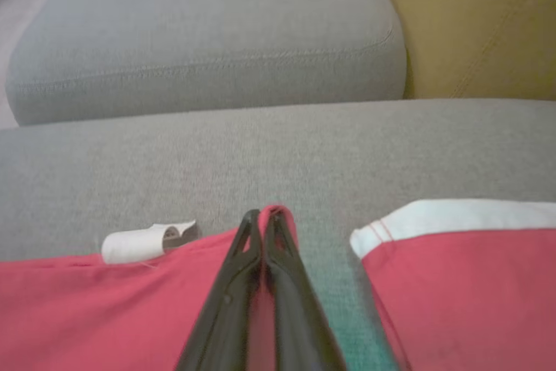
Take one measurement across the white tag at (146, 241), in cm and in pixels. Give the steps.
Physical size ≈ 4.5 cm
Opposite edges: (101, 252), (182, 234)
Size in the image = √((182 - 101)² + (252 - 234)²) = 83 px
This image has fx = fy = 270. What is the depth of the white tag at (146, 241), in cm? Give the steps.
Distance from the camera = focal length · physical size / size in the image = 270 · 4.5 / 83 = 14.6 cm
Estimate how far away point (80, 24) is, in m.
0.333
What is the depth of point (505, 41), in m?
0.244
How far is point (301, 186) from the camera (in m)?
0.167
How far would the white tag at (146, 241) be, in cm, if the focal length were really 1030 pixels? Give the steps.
Distance from the camera = focal length · physical size / size in the image = 1030 · 4.5 / 83 = 55.8 cm
